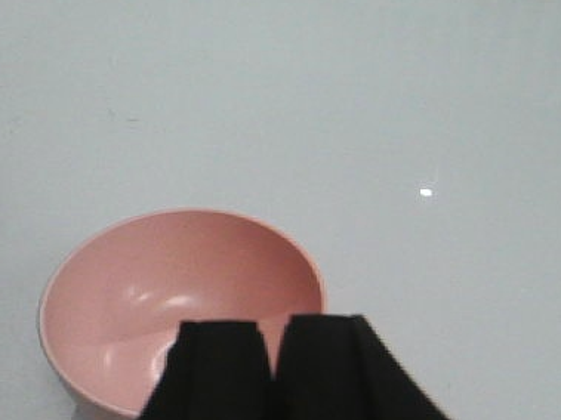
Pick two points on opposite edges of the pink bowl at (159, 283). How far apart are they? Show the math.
Actual size ≈ 13.4 cm
Edge pixels: (44, 352), (304, 252)
Size in pixels = sqrt((304 - 44)^2 + (352 - 252)^2) = 279 px
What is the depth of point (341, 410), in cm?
9.1
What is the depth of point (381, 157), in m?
0.546
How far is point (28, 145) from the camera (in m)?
0.547
